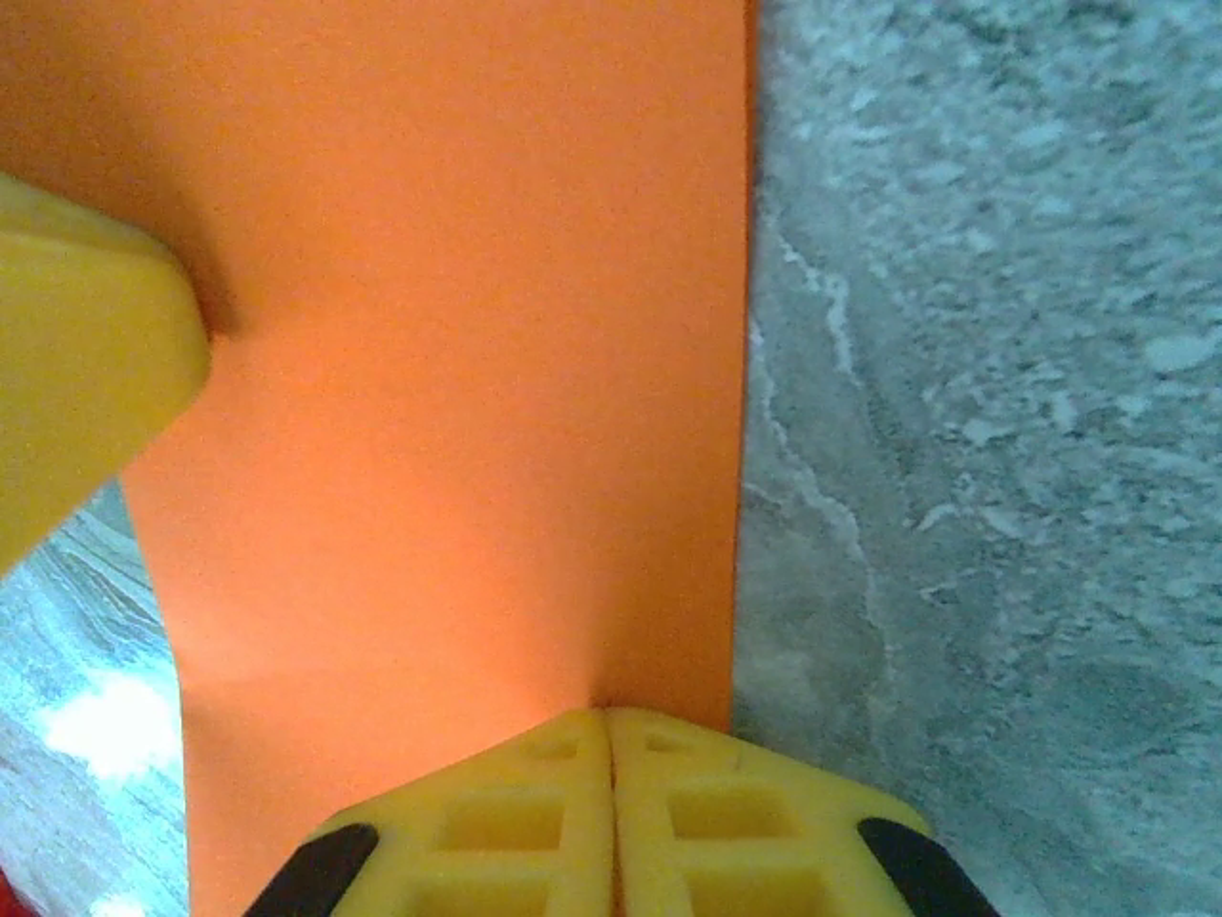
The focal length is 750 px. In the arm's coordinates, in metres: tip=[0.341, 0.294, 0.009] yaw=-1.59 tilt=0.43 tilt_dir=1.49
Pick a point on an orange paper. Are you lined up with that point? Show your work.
Orange paper: pixel (434, 516)
Where the gripper would land: (621, 741)
Error right in the image ≈ -0.023 m
Error up in the image ≈ 0.029 m
Image right, in the arm's axes = (cos(yaw), sin(yaw)) = (cos(-1.59), sin(-1.59)) = (-0.019, -1.000)
Image up, in the arm's axes = (-sin(yaw), cos(yaw)) = (1.000, -0.019)
Move = error right * image right + error up * image up = -0.023 * (-0.019, -1.000) + 0.029 * (1.000, -0.019) = (0.029, 0.022) m
Target = tip + move = (0.341, 0.294) + (0.029, 0.022) = (0.370, 0.316) m
Distance to move = sqrt(0.029^2 + 0.022^2) = 0.036 m
Lined up (within 0.02 m)? 0.036 >= 0.02, so no
